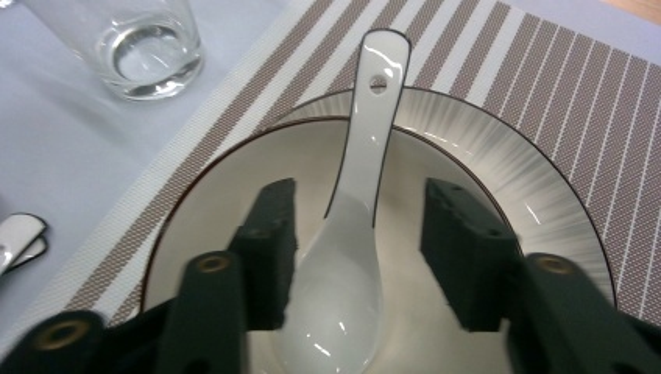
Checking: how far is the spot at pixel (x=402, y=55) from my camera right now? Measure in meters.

0.118

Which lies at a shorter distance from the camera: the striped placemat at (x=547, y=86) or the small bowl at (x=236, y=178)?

small bowl

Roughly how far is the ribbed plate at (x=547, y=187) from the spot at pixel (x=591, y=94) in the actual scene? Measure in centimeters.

10.2

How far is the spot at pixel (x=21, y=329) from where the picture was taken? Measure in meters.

0.158

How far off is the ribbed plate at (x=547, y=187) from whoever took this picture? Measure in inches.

6.6

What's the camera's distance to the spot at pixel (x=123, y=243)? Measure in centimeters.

17.4

